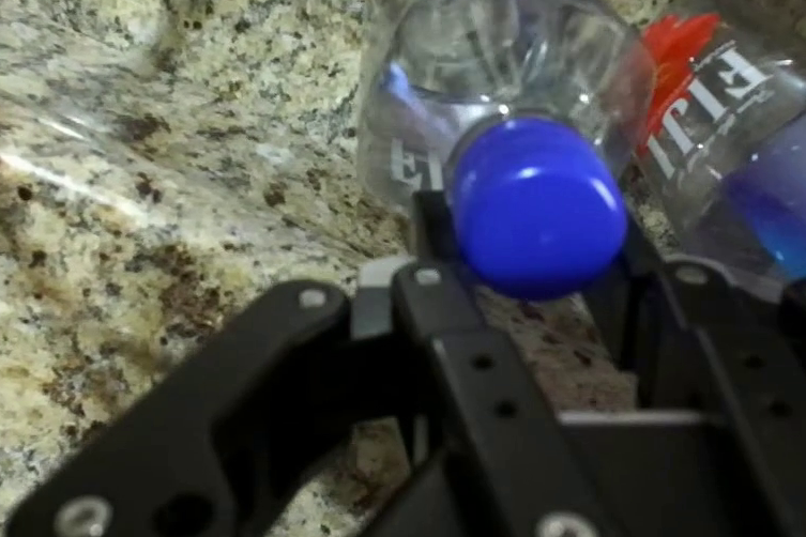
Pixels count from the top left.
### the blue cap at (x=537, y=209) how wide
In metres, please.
Just about 0.029 m.

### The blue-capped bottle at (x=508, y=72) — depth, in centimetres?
It's 16.9 cm away.

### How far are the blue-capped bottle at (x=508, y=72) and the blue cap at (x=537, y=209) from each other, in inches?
roughly 1.7 in

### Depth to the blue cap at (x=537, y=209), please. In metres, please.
Approximately 0.135 m.

